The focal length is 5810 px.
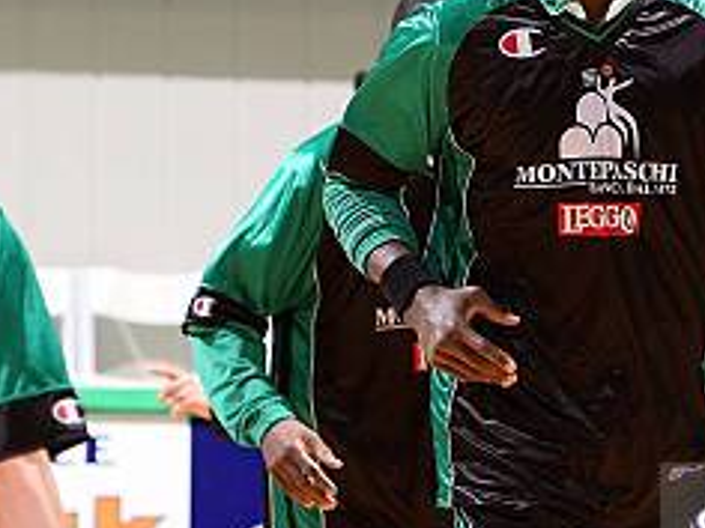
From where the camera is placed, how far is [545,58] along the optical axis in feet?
41.1

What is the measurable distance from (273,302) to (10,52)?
1401 cm

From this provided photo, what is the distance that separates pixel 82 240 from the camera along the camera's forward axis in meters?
28.4

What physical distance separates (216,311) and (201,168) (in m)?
14.1

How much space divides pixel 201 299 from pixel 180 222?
553 inches

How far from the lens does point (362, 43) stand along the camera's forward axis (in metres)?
28.3

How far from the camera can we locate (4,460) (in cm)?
902

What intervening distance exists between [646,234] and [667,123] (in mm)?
256

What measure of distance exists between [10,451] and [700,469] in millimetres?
3872

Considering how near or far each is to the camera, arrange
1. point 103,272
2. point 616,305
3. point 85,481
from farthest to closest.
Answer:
point 103,272, point 85,481, point 616,305

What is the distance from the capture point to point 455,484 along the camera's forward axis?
1256 cm

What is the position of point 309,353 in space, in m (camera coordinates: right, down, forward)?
(-0.11, 0.22, 14.58)

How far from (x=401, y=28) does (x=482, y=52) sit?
0.28m

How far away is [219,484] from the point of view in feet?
64.3

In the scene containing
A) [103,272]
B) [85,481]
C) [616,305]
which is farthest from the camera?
[103,272]

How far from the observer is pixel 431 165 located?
1297 cm

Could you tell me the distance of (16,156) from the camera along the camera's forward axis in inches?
1120

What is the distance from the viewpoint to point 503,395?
40.7ft

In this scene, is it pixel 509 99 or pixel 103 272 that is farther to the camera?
pixel 103 272

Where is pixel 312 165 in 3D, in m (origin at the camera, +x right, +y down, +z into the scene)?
(-0.10, -0.24, 14.40)

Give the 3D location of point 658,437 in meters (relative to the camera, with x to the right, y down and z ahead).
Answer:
(0.66, 0.37, 12.50)

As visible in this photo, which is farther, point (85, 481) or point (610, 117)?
point (85, 481)
